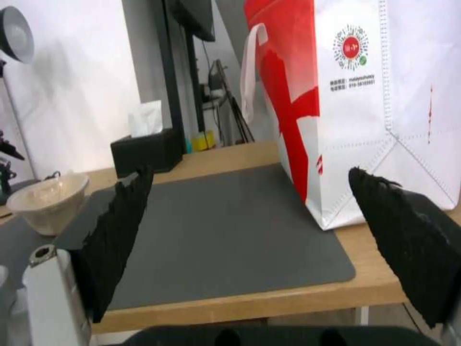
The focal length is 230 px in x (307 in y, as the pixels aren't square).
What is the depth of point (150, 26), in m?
1.038
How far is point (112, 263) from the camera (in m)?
0.085
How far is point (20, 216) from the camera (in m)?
0.643
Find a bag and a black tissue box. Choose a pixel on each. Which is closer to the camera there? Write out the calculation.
Bag: at (360, 75), depth ≈ 31.4 cm
Black tissue box: at (159, 150), depth ≈ 75.4 cm
Depths: 31.4 < 75.4
Closer: bag
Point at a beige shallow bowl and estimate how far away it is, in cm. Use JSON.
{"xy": [52, 205], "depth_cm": 44.4}
